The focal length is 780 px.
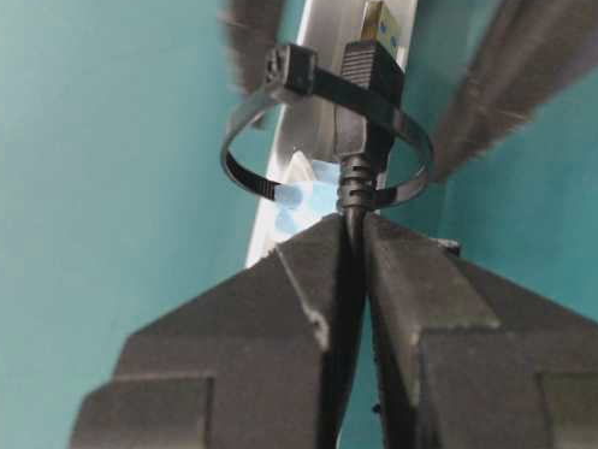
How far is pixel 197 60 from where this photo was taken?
0.231 meters

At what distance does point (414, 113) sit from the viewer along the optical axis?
232 millimetres

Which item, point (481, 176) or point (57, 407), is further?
point (481, 176)

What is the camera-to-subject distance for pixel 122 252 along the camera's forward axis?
21.2cm

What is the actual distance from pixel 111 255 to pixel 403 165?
87 millimetres

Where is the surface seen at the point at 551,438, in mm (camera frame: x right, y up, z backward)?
(25, -21, -77)

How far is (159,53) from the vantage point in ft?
0.757

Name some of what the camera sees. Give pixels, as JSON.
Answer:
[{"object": "wire", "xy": [356, 171]}]

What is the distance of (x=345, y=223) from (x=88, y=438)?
0.073 metres

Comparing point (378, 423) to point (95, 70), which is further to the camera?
point (95, 70)

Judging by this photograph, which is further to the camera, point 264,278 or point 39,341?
point 39,341

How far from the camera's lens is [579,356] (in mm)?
84

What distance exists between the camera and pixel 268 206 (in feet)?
0.608

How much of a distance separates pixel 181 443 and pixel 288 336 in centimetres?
1.8

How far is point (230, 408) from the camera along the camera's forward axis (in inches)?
3.10

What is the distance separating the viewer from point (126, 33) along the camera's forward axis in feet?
0.761

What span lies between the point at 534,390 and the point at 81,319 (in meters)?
0.150

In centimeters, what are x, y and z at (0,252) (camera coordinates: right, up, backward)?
(-7.9, -0.7, -20.9)
